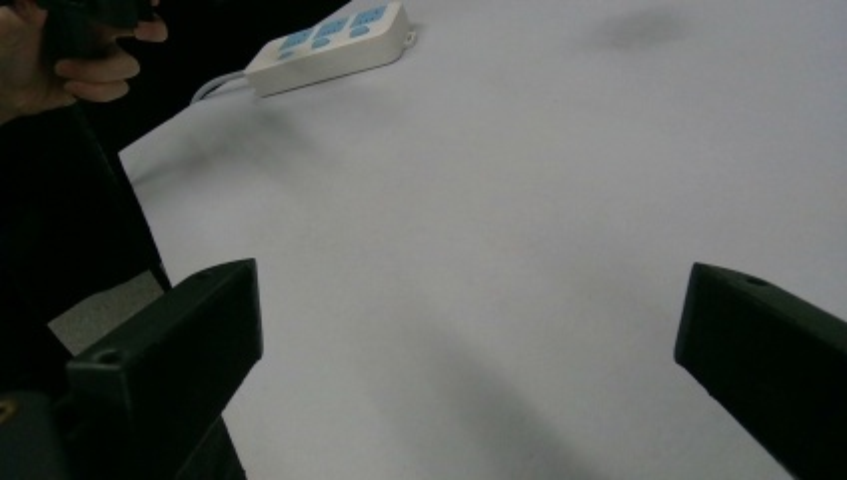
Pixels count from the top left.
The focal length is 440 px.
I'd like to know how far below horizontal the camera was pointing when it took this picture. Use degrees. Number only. 44
